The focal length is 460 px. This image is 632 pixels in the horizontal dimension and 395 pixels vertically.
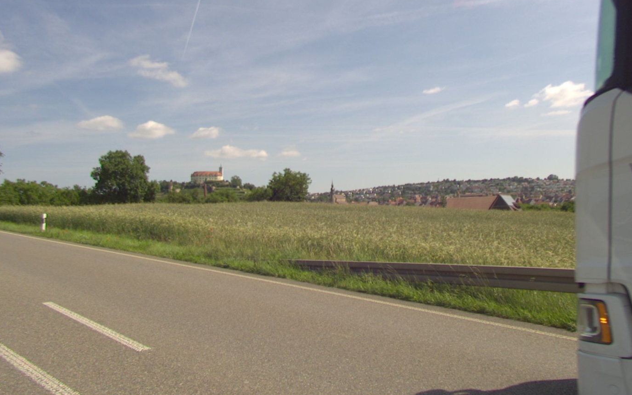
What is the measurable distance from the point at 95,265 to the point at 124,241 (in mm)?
7394

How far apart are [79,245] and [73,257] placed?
4781 millimetres

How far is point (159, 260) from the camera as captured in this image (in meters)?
12.7

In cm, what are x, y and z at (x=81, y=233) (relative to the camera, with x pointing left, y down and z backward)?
(1089, 164, -2192)

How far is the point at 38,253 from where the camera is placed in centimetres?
1438

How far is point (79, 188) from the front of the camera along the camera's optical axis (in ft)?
229

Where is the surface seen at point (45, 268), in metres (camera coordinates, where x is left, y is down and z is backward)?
(6.14, 1.57, -10.75)

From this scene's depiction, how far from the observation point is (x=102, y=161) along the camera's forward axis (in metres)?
71.7

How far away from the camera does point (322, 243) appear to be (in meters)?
13.5

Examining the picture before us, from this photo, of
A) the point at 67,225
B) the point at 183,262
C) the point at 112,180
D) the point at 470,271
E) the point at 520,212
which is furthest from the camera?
the point at 112,180

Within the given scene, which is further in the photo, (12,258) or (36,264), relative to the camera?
(12,258)

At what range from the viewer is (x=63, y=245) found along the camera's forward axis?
17.7m

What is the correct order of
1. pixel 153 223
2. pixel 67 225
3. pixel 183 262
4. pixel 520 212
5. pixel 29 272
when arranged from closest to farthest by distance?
pixel 29 272 → pixel 183 262 → pixel 153 223 → pixel 67 225 → pixel 520 212

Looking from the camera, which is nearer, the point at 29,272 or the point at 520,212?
the point at 29,272

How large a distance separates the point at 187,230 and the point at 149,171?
61.5m

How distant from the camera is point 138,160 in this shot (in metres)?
73.0

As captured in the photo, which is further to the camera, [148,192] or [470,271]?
[148,192]

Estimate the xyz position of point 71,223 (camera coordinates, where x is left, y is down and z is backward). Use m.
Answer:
(13.13, 1.34, -25.30)

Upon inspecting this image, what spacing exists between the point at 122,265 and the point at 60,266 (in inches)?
52.0

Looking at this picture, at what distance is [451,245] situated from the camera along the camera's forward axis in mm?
13411

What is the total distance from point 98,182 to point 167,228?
195 feet

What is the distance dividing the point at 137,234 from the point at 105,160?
5907 centimetres

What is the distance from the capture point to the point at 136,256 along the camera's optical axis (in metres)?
13.7
